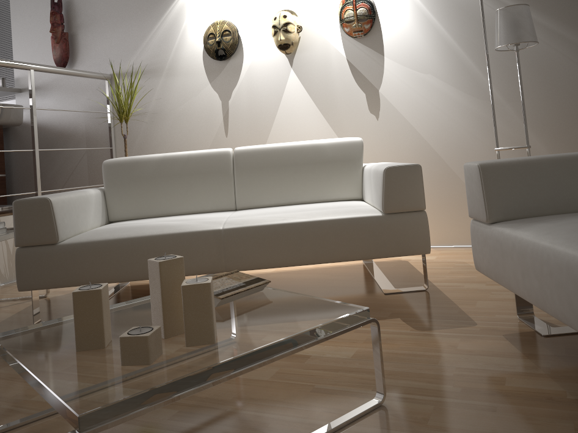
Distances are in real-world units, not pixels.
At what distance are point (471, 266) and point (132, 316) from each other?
192 cm

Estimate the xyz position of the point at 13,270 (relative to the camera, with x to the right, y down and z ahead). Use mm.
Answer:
(-1819, 345, 3668)

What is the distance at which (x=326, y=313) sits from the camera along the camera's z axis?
4.64ft

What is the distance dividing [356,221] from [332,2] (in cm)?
192

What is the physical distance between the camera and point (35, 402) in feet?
5.58

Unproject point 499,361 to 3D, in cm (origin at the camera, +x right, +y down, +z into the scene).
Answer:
(62, 42, 165)

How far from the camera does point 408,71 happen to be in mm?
3378

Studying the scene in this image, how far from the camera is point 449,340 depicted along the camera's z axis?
186 cm

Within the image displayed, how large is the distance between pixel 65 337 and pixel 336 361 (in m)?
0.81

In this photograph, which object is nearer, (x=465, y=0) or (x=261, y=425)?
(x=261, y=425)

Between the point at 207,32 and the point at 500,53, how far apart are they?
2125 mm

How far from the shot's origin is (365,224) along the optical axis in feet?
7.61

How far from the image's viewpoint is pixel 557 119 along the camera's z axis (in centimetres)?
306

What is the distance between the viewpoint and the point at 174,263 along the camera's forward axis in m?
1.33

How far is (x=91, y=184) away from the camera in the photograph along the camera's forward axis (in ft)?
15.3

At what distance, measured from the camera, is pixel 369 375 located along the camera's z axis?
5.41ft

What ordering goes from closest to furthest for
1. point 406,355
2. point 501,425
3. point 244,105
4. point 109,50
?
point 501,425
point 406,355
point 244,105
point 109,50

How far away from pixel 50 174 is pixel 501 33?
3998mm

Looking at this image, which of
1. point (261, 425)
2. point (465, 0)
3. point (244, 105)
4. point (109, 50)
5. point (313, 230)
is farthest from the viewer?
point (109, 50)

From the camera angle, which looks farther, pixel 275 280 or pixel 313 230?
pixel 275 280

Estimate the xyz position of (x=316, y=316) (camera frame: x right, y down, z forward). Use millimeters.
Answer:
(69, 245, 1397)

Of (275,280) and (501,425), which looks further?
(275,280)

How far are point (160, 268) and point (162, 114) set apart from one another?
3.18m
